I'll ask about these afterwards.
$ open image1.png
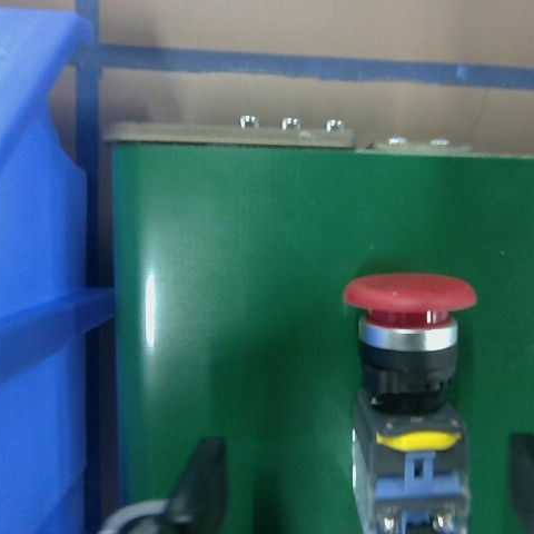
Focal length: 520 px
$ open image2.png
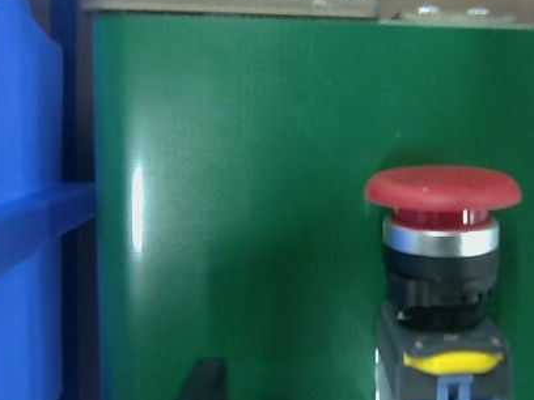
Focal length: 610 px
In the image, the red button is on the right.
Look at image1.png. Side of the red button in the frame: right.
